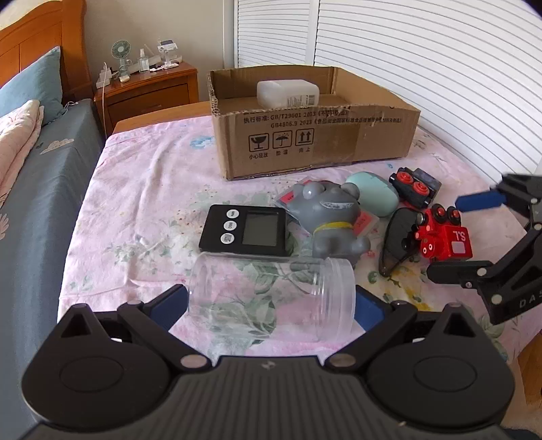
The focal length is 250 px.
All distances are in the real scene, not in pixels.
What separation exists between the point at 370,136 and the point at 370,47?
482 millimetres

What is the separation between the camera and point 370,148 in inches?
10.88

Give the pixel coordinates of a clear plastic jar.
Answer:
[271,298]

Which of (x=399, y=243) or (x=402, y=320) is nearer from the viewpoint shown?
(x=402, y=320)

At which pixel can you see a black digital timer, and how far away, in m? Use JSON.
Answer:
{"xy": [245, 230], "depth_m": 0.207}

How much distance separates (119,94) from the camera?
0.818 m

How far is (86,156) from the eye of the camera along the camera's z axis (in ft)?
2.106

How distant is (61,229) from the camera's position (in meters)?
0.373

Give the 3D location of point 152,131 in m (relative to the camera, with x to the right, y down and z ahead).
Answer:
(-0.183, -0.151, 0.349)

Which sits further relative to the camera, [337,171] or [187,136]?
[187,136]

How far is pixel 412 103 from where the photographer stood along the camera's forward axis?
1.624 ft

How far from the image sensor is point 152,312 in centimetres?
9.4

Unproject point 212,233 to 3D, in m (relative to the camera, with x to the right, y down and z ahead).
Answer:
(-0.045, 0.005, 0.205)

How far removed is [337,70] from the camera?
0.415 m

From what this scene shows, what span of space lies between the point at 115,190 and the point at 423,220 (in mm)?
321

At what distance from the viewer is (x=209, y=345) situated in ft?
0.493

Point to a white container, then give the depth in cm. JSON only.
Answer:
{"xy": [288, 92], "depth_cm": 33.9}

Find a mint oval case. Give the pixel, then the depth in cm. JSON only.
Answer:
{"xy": [372, 193], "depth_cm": 22.7}

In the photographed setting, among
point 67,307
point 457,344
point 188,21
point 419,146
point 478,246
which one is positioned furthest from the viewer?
point 188,21

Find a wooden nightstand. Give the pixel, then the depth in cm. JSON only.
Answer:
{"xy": [146, 88], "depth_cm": 86.7}

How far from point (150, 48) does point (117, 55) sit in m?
0.254

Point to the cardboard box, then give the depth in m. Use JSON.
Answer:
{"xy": [314, 142], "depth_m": 0.254}

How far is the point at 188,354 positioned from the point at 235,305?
0.204 ft
